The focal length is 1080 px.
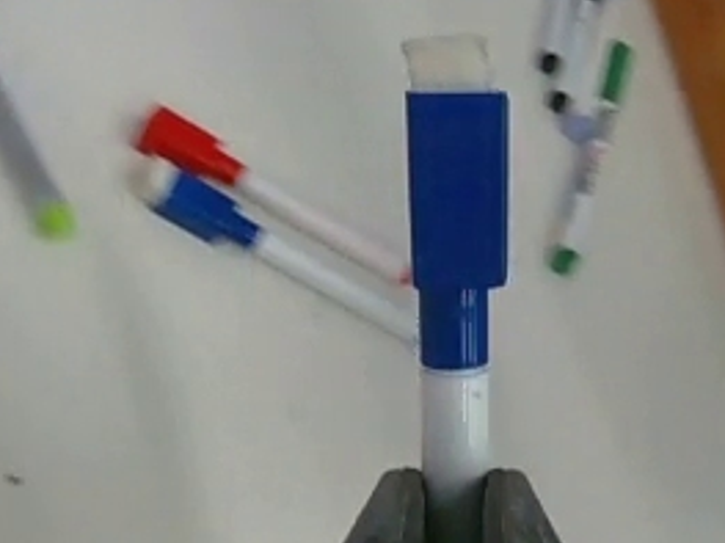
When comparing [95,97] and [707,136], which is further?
[707,136]

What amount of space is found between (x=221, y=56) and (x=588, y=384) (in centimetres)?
18.6

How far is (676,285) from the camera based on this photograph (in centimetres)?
47.8

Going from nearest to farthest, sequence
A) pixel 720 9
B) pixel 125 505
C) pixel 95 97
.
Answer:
pixel 125 505 < pixel 95 97 < pixel 720 9

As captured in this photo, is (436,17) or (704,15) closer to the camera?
(436,17)

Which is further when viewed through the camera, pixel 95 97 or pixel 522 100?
pixel 522 100

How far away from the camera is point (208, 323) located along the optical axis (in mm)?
341

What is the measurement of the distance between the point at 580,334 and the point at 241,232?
0.154 m

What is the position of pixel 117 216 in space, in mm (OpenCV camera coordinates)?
(-74, -16, 340)

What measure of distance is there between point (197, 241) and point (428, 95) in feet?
0.765

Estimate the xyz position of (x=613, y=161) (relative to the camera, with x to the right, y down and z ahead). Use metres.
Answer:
(0.115, -0.050, 0.489)

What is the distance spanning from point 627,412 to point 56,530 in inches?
9.18

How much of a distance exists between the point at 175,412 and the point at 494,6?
0.837 feet

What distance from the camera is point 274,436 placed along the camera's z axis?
0.337m

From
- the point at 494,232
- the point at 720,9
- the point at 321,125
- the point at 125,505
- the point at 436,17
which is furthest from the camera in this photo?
the point at 720,9

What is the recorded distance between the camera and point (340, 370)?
361mm

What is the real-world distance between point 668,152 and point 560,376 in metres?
0.157

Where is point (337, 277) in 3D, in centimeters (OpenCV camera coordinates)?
(-0.8, 0.2, 36.7)

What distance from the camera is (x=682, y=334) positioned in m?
0.466

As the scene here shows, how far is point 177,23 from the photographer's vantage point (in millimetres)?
385

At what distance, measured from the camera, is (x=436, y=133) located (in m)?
0.127

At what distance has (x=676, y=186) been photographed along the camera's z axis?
1.669 feet

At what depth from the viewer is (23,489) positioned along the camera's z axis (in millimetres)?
291
